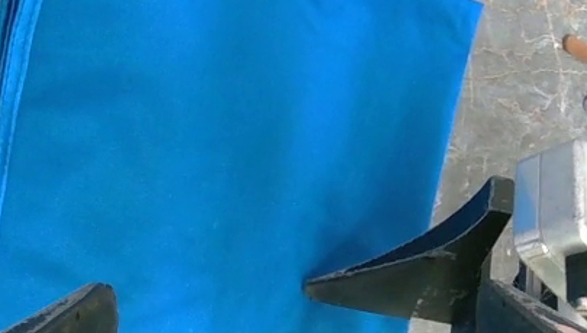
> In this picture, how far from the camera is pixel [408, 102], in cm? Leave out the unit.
35.3
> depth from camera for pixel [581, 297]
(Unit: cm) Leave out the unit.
18.2
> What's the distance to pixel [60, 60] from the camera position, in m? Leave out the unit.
0.250
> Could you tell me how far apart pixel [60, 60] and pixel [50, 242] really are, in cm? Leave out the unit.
7.3
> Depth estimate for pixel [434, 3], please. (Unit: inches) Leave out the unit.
14.0
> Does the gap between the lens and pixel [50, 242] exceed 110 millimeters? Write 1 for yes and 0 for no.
1
